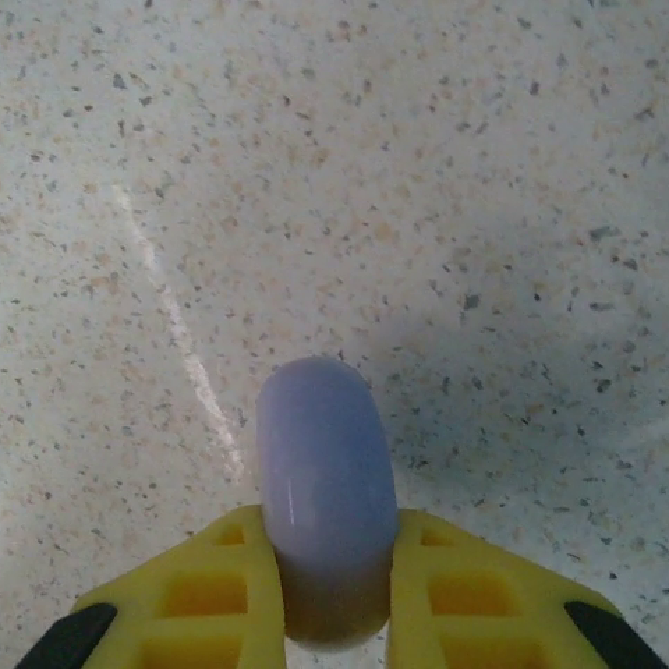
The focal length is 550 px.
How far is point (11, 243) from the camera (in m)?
0.164
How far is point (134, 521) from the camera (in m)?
0.166
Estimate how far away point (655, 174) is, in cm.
11.4
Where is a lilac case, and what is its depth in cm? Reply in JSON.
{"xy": [324, 481], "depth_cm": 7.8}
